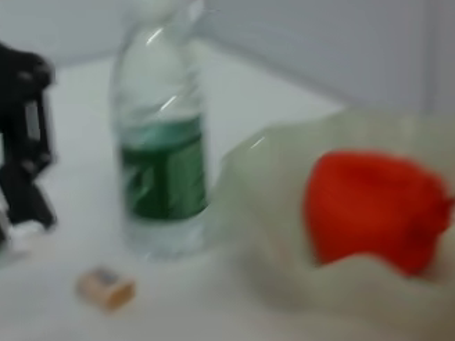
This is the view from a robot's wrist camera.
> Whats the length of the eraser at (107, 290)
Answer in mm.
Best guess, 36 mm.
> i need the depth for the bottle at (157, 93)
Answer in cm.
The camera is 52.2 cm from the bottle at (157, 93).
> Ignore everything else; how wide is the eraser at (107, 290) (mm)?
About 24 mm, judging by the image.
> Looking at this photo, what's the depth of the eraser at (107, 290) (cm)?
It's 51.0 cm away.
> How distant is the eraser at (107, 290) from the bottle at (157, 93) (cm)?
Just about 12.4 cm.
